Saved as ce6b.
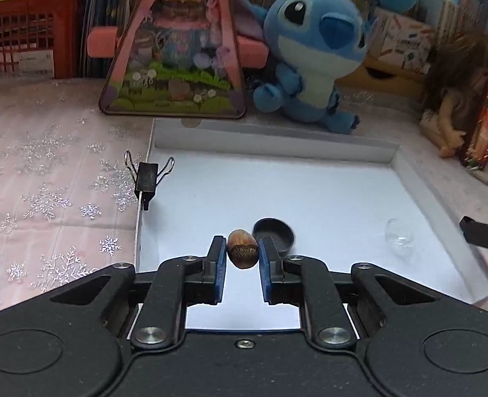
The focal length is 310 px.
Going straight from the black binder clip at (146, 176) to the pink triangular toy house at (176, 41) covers 188 millimetres.
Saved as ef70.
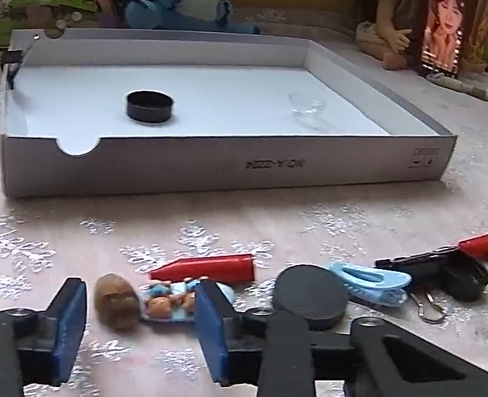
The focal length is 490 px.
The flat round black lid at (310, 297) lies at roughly 204 millimetres from the camera.
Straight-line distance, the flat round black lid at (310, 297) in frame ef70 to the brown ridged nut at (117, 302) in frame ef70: 80 millimetres.
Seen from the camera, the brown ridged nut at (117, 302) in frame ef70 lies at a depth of 174 millimetres.
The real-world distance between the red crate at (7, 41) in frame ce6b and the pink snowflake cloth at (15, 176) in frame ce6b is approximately 255 millimetres.
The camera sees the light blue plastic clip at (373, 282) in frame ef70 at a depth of 218 millimetres.
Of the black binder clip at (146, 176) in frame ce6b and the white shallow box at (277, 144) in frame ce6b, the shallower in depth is the black binder clip.
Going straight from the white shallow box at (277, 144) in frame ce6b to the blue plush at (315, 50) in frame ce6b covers 130 millimetres.
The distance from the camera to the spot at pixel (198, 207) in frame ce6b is 261 millimetres.
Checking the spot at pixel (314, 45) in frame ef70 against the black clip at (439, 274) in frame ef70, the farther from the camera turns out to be the spot at pixel (314, 45) in frame ef70.
